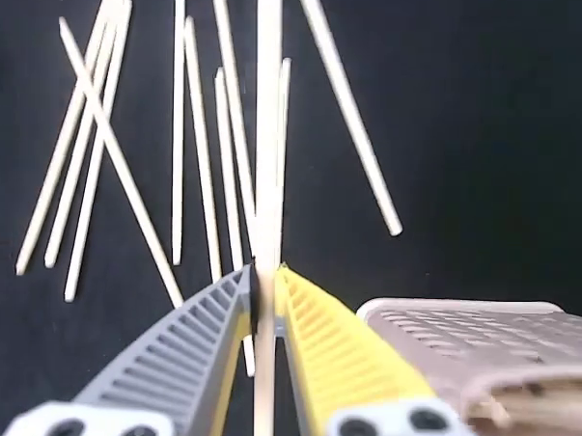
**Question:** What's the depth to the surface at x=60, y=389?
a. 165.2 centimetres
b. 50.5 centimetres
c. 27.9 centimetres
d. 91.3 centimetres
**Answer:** c.

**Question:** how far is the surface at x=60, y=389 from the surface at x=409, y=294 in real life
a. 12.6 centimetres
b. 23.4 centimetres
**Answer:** b.

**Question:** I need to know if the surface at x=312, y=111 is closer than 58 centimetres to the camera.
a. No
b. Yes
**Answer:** b.

